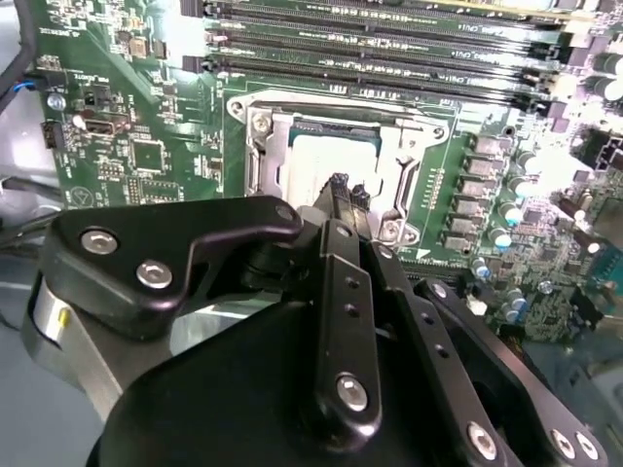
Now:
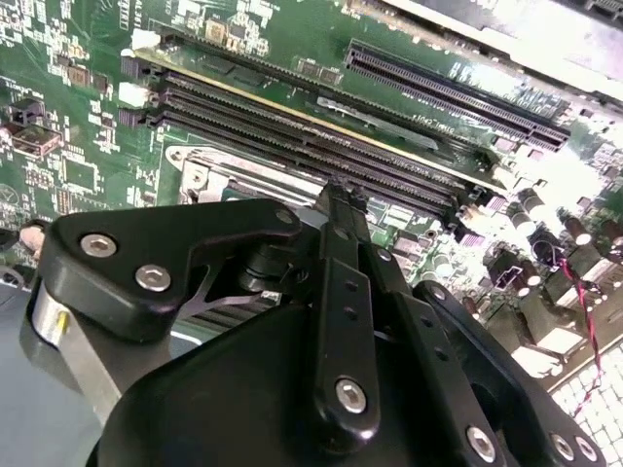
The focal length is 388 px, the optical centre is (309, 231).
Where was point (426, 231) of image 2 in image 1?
[503, 128]
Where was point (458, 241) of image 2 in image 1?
[546, 115]
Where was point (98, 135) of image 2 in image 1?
[161, 107]
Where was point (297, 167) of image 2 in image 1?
[359, 86]
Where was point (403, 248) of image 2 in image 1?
[484, 150]
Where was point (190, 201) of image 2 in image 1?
[257, 154]
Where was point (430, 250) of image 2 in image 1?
[512, 151]
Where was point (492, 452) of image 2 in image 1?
on the gripper
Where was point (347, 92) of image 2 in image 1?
out of view
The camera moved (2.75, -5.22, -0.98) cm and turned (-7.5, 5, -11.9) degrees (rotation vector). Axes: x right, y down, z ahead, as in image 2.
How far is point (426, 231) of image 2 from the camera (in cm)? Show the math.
Same point in image 1: (503, 128)
Lens distortion: small
Without the rotation = (503, 128) rotated by (7.5, -5, 11.9) degrees = (491, 117)
Parallax in y = 117 - 231 = -114 px
Pixels from centre = 117 - 231 = -114 px
Depth = (focal length × move down - pixels from centre × move ahead) / parallax = (388 × (-5.22) - (-114) × (-0.98)) / (-114) = (-2025.36 - 111.72) / (-114) = -2137.08 / (-114) = 18.7 cm
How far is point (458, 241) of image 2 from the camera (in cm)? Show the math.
Same point in image 1: (546, 115)
Lens distortion: small
Without the rotation = (546, 115) rotated by (7.5, -5, 11.9) degrees = (533, 114)
Parallax in y = 114 - 241 = -127 px
Pixels from centre = 114 - 231 = -117 px
Depth = (focal length × move down - pixels from centre × move ahead) / parallax = (388 × (-5.22) - (-117) × (-0.98)) / (-127) = (-2025.36 - 114.66) / (-127) = -2140.02 / (-127) = 16.9 cm
